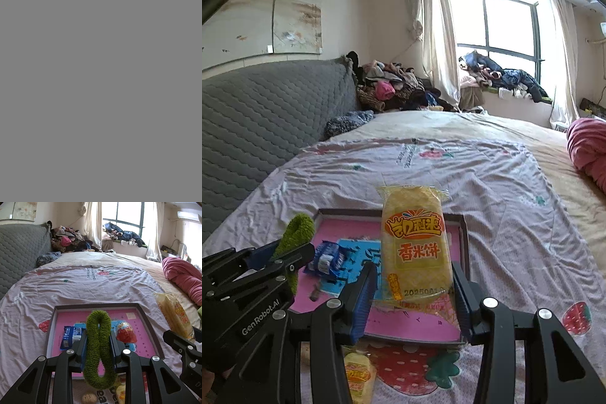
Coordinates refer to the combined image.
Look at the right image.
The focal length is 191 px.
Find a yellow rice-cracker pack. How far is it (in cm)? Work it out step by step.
Pixel: (416, 245)
Edge pixels: (380, 245), (448, 243)
Size in pixels = sqrt((448 - 380)^2 + (245 - 243)^2) = 68 px
Physical size: about 3.9 cm
Distance = focal length * physical size / size in pixels = 191 * 3.9 / 68 = 11.0 cm
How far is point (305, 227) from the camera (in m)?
0.16
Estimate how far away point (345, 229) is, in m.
0.37
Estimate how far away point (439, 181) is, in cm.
46.7
